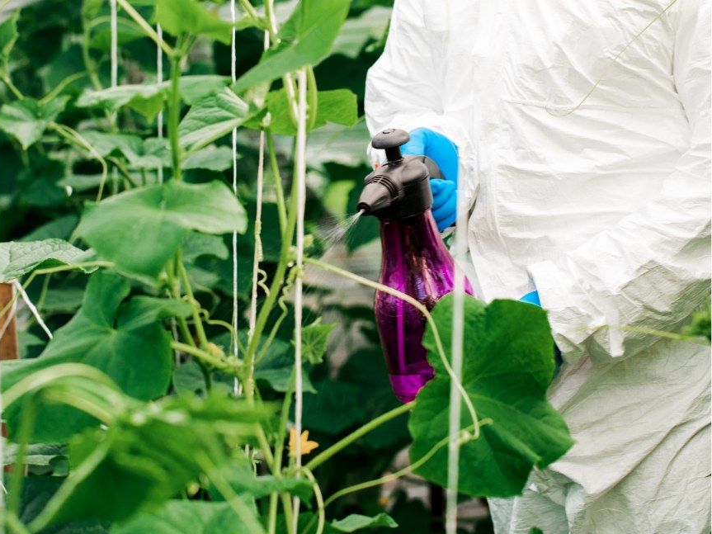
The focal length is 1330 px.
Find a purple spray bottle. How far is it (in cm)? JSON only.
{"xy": [407, 258], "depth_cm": 133.8}
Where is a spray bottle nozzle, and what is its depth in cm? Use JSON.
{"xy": [398, 180], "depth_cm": 127.2}
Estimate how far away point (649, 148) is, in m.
1.396
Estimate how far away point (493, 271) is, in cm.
147.0
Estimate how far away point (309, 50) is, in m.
1.023
